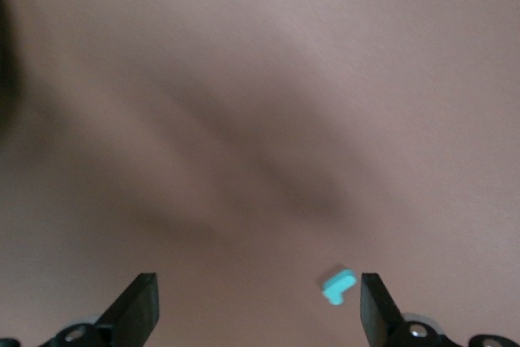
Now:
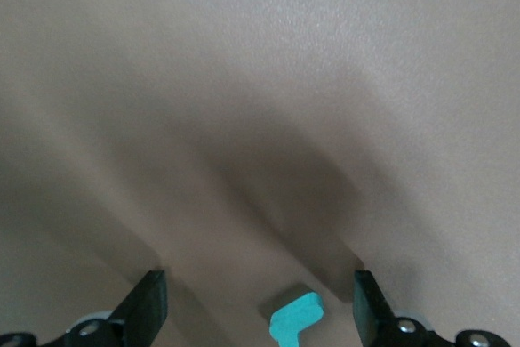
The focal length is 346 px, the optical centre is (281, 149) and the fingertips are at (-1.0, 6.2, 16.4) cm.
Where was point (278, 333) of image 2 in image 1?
[328, 293]
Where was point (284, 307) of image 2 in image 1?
[330, 278]
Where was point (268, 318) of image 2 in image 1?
[320, 286]
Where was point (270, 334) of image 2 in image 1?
[322, 294]
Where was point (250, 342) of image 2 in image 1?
[310, 300]
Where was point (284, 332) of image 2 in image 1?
[331, 292]
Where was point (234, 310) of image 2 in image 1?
[300, 282]
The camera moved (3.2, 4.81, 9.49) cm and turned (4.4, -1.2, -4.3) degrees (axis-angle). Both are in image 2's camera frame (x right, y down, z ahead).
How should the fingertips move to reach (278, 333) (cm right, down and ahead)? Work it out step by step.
Same point in image 1: (328, 293)
Lens distortion: small
Without the rotation = (328, 293) rotated by (-4.4, 1.2, 4.3) degrees = (325, 329)
Parallax in x = 325 - 278 = 47 px
Pixels from centre = 325 - 281 = 44 px
Depth = (focal length * move right - pixels from centre * move ahead) / parallax = (346 * 3.2 - 44 * 9.49) / 47 = (1107.2 - 417.56) / 47 = 689.64 / 47 = 14.7 cm
Right of the camera = (x - centre x) * depth / focal length = (278 - 281) * 14.7 / 346 = -0.1 cm
Down from the camera = (y - centre y) * depth / focal length = (333 - 149) * 14.7 / 346 = 7.8 cm
Offset = (right, down, depth) - fingertips = (-0.1, 7.8, 14.7) - (-1.0, 6.2, 16.4) = (0.9, 1.6, -1.7) cm
Is that point where the fingertips would close? maybe
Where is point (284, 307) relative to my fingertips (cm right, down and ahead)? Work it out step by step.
Same point in image 1: (330, 278)
Lens distortion: small
Without the rotation = (330, 278) rotated by (-4.4, 1.2, 4.3) degrees = (328, 313)
Parallax in x = 328 - 284 = 44 px
Pixels from centre = 328 - 281 = 47 px
Depth = (focal length * move right - pixels from centre * move ahead) / parallax = (346 * 3.2 - 47 * 9.49) / 44 = (1107.2 - 446.03) / 44 = 661.17 / 44 = 15.0 cm
Right of the camera = (x - centre x) * depth / focal length = (284 - 281) * 15.0 / 346 = 0.1 cm
Down from the camera = (y - centre y) * depth / focal length = (307 - 149) * 15.0 / 346 = 6.8 cm
Offset = (right, down, depth) - fingertips = (0.1, 6.8, 15.0) - (-1.0, 6.2, 16.4) = (1.1, 0.6, -1.4) cm
Is that point where the fingertips would close? yes
